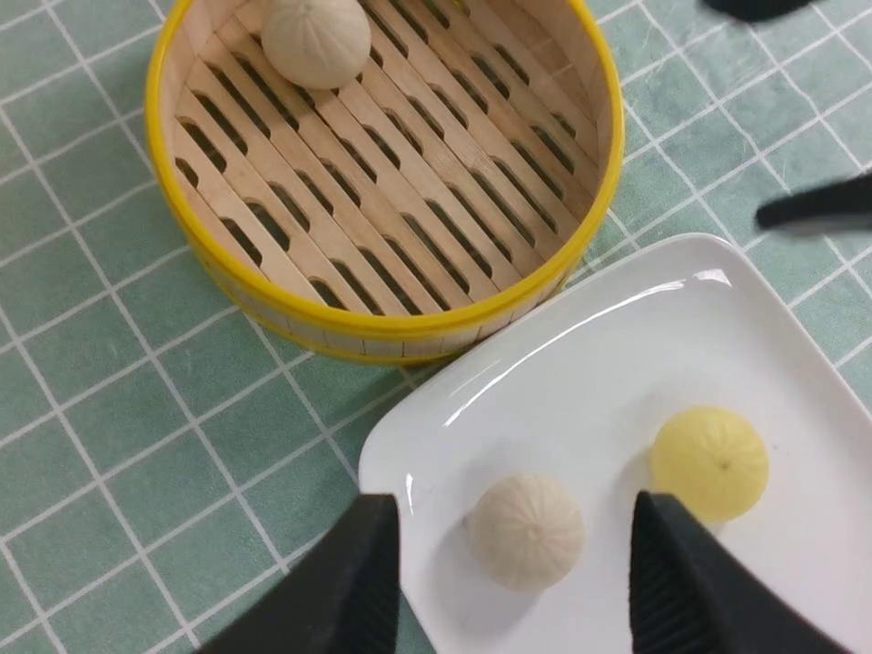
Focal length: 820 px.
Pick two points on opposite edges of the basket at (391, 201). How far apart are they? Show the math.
Physical size ~ 20.5 cm
Edges: (161, 181), (616, 181)
Size in the image = 616 - 161 = 455 px
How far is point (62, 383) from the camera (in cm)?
39.6
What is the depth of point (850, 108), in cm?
48.8
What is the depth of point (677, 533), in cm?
10.1
